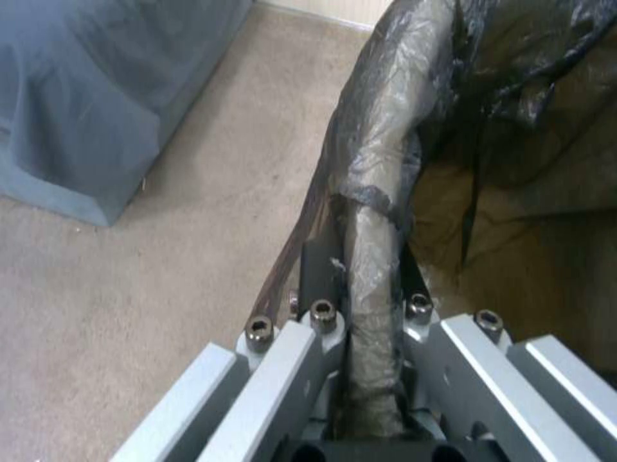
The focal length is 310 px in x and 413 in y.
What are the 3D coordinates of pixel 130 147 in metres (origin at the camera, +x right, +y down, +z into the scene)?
(-0.266, -0.100, 0.472)

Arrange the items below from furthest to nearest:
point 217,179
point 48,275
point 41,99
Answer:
point 217,179 → point 48,275 → point 41,99

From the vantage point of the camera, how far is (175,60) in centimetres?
58.2

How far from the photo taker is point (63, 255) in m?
0.56

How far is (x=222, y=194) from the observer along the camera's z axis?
0.65 m

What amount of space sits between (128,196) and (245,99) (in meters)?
0.34

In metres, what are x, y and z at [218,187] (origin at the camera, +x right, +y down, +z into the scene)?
(-0.184, -0.074, 0.657)

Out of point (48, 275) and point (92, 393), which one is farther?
point (48, 275)

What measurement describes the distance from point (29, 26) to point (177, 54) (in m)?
0.24

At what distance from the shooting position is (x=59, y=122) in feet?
1.33

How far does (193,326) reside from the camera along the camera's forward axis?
0.51 m

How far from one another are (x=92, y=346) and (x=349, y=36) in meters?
0.92

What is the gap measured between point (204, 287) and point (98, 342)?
16.8 cm

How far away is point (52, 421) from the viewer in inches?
17.07

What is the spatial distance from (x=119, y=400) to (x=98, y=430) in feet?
0.12

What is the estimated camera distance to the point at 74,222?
59.1 centimetres

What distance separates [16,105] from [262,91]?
529 millimetres

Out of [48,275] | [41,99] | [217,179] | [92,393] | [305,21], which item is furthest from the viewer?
[305,21]

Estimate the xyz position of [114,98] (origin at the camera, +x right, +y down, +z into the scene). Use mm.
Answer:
(-267, -143, 435)

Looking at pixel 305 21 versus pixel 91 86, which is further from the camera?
pixel 305 21

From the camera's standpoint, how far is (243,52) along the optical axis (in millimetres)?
909

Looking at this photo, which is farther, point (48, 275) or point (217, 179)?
point (217, 179)

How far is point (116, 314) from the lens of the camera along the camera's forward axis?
20.18 inches
